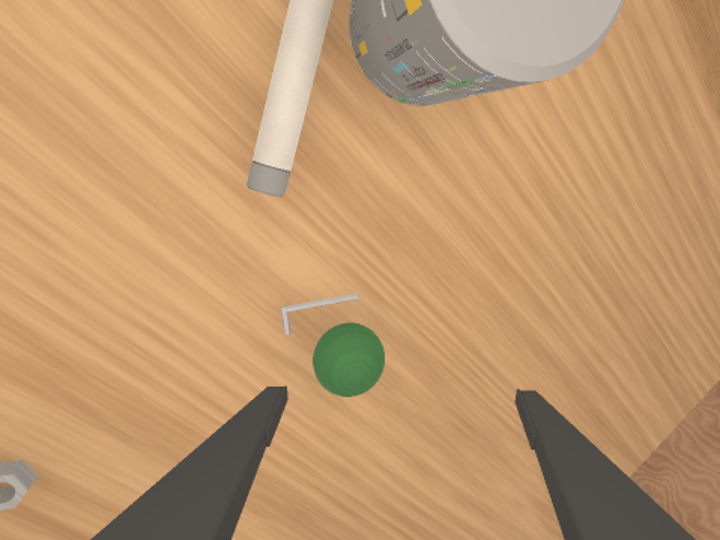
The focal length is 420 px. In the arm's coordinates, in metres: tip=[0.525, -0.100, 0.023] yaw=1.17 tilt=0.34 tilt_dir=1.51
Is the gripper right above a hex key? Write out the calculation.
Hex key: at (310, 306)
Spot straight below the gripper: (344, 287)
Error right in the picture ≈ -0.019 m
Error up in the picture ≈ -0.008 m
Picture right, in the arm's axes = (cos(yaw), sin(yaw)) = (cos(1.17), sin(1.17)) = (0.390, 0.921)
Picture up, in the arm's axes = (-sin(yaw), cos(yaw)) = (-0.921, 0.390)
Move = error right × picture right + error up × picture up = -0.019 × (0.390, 0.921) + (-0.008) × (-0.921, 0.390) = (0.000, -0.021) m
Target = tip + move = (0.525, -0.100) + (0.000, -0.021) = (0.525, -0.121) m
Length of the move = √(0.000² + (-0.021)²) = 0.021 m
Lined up (within 0.02 m)? 0.021 ≥ 0.02, so no
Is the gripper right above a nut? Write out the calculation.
Nut: at (0, 494)
Spot straight below the gripper: (344, 287)
Error right in the picture ≈ -0.174 m
Error up in the picture ≈ -0.090 m
Picture right, in the arm's axes = (cos(yaw), sin(yaw)) = (cos(1.17), sin(1.17)) = (0.390, 0.921)
Picture up, in the arm's axes = (-sin(yaw), cos(yaw)) = (-0.921, 0.390)
Move = error right × picture right + error up × picture up = -0.174 × (0.390, 0.921) + (-0.090) × (-0.921, 0.390) = (0.015, -0.195) m
Target = tip + move = (0.525, -0.100) + (0.015, -0.195) = (0.540, -0.295) m
Length of the move = √(0.015² + (-0.195)²) = 0.196 m
Lined up (within 0.02 m)? 0.196 ≥ 0.02, so no
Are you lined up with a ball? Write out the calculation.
Ball: at (349, 360)
Spot straight below the gripper: (344, 287)
Error right in the picture ≈ -0.004 m
Error up in the picture ≈ -0.027 m
Picture right, in the arm's axes = (cos(yaw), sin(yaw)) = (cos(1.17), sin(1.17)) = (0.390, 0.921)
Picture up, in the arm's axes = (-sin(yaw), cos(yaw)) = (-0.921, 0.390)
Move = error right × picture right + error up × picture up = -0.004 × (0.390, 0.921) + (-0.027) × (-0.921, 0.390) = (0.023, -0.014) m
Target = tip + move = (0.525, -0.100) + (0.023, -0.014) = (0.548, -0.114) m
Length of the move = √(0.023² + (-0.014)²) = 0.027 m
Lined up (within 0.02 m)? 0.027 ≥ 0.02, so no
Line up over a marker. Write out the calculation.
Marker: at (296, 59)
Spot straight below the gripper: (344, 287)
Error right in the picture ≈ -0.022 m
Error up in the picture ≈ 0.119 m
Picture right, in the arm's axes = (cos(yaw), sin(yaw)) = (cos(1.17), sin(1.17)) = (0.390, 0.921)
Picture up, in the arm's axes = (-sin(yaw), cos(yaw)) = (-0.921, 0.390)
Move = error right × picture right + error up × picture up = -0.022 × (0.390, 0.921) + 0.119 × (-0.921, 0.390) = (-0.118, 0.026) m
Target = tip + move = (0.525, -0.100) + (-0.118, 0.026) = (0.407, -0.074) m
Length of the move = √((-0.118)² + 0.026²) = 0.121 m
Lined up before the move (within 0.02 m)? 0.121 ≥ 0.02, so no
